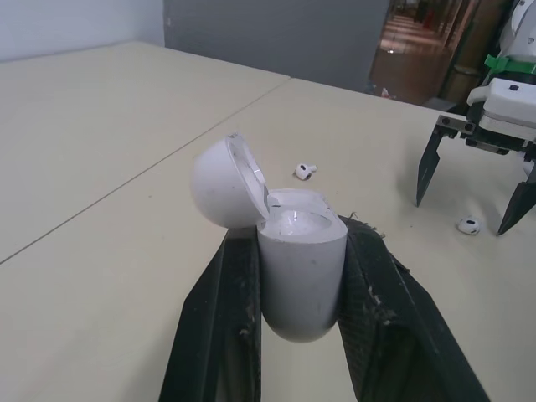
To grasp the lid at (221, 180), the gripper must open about 18 mm.
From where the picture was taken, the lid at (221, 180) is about 73 mm away.
